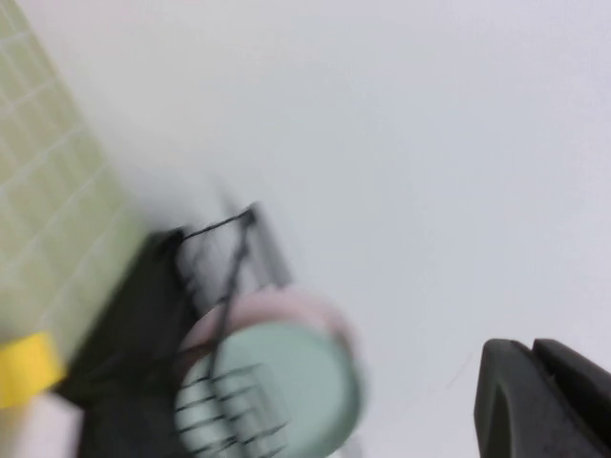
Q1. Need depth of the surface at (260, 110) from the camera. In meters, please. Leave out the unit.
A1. 0.662

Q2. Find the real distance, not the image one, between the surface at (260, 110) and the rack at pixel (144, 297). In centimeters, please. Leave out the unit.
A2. 24.6

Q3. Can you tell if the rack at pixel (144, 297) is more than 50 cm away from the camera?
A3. Yes.

